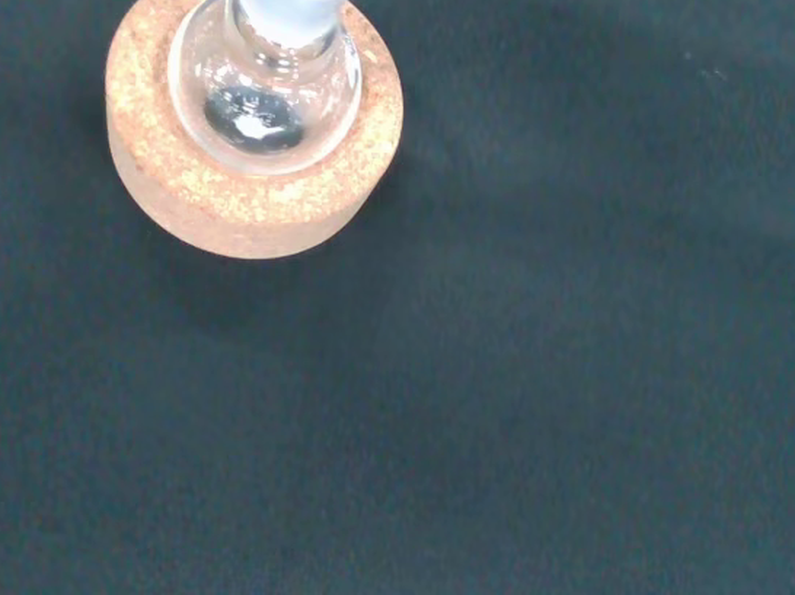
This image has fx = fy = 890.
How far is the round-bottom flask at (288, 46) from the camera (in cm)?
22.4
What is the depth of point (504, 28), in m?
0.304
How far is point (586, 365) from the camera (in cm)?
27.4
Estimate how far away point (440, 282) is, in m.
0.268
